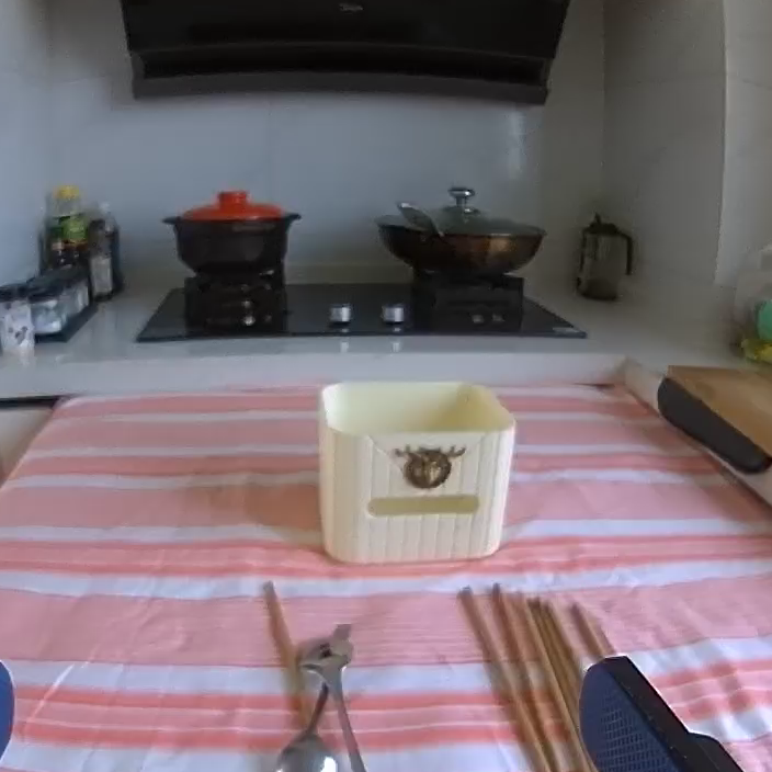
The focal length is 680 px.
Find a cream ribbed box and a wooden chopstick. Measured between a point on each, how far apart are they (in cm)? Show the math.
Cream ribbed box: pixel (417, 457), depth ≈ 55.1 cm
Wooden chopstick: pixel (532, 739), depth ≈ 39.8 cm
Difference across the image ≈ 19.3 cm
Depth difference = 55.1 − 39.8 = 15.3 cm
Straight-line distance = √(difference across the image² + depth difference²) = √(19.3² + 15.3²) = 24.6 cm
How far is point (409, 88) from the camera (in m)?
1.260
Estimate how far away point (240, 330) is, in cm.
111.5
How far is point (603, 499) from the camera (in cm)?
68.6
